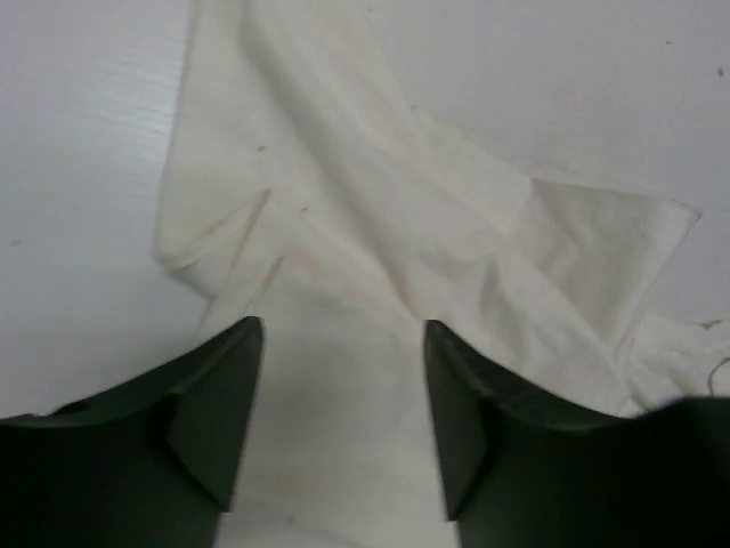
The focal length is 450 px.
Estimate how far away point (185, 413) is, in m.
0.08
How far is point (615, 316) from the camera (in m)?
0.29
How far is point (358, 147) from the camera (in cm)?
22.5
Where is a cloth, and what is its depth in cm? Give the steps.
Pixel: (325, 210)
Opposite edges: (306, 522), (442, 124)
Size in pixels = sqrt((442 - 306)**2 + (522 - 124)**2) = 421 px
Physical size ~ 22.1 cm
Distance from the camera = focal length * physical size / size in pixels = 450 * 22.1 / 421 = 23.6 cm
